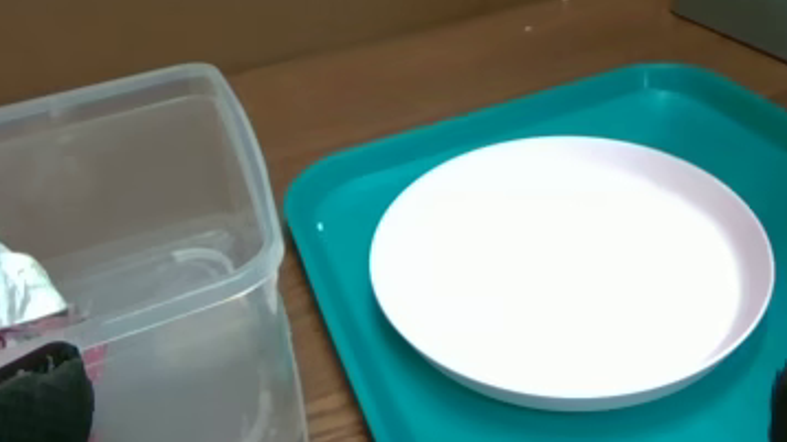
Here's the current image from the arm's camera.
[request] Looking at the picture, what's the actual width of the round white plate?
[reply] roughly 18.1 cm
